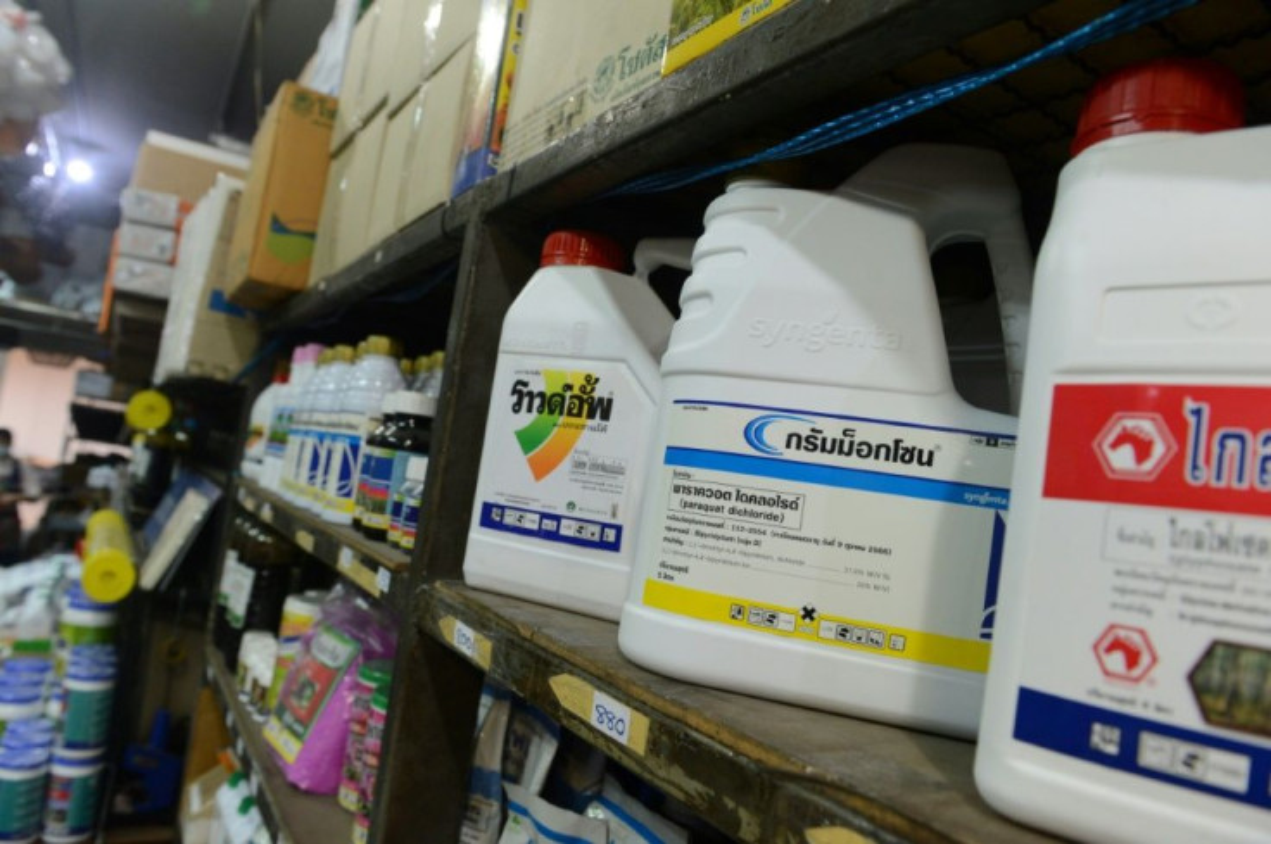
End to end, the bottle with yellow cap at (358, 422) spans about 21.3 cm.
Physically, the white plastic jug at (831, 451) is about 29.0 cm in length.
The physical width of the white plastic jug at (831, 451) comes out to 18.5 cm.
The estimated depth of the bottle with yellow cap at (358, 422) from the camera is 103.2 cm.
At its longest, the red bottle cap at (1161, 100) measures roughly 6.8 cm.
Of the plastic bag of product at (327, 689) and the price tag at (603, 711), the one nearer the lens is the price tag.
